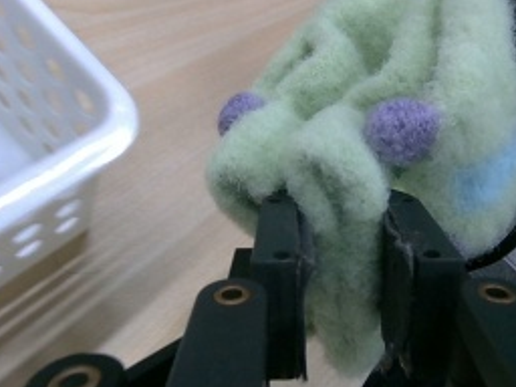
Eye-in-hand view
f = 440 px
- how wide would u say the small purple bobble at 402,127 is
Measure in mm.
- ~14 mm
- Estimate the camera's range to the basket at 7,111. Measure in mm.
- ~179 mm
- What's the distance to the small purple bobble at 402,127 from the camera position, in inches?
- ~3.4 in
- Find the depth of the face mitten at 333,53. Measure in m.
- ~0.107 m
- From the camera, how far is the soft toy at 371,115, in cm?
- ~9.0 cm
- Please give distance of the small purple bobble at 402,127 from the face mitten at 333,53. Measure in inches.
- ~1.3 in
